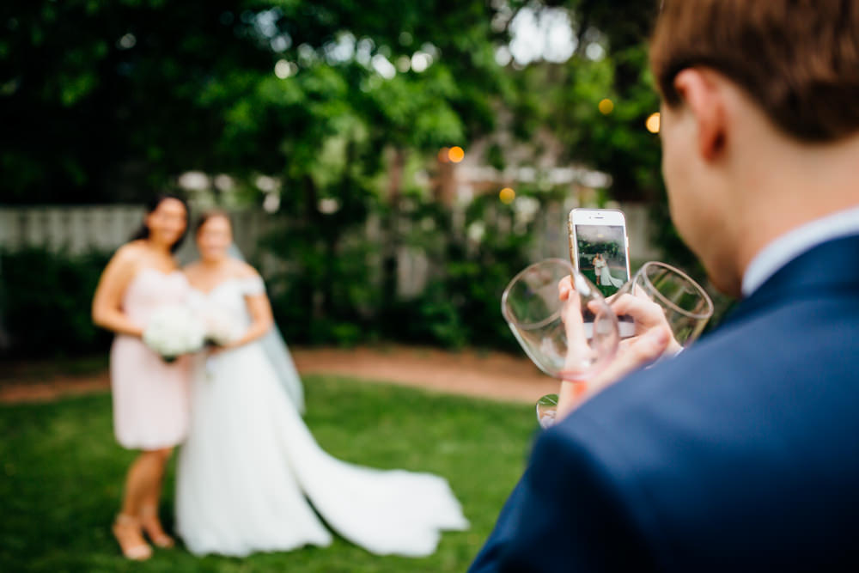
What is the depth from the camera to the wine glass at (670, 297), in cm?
102.3
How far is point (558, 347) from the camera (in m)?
0.92
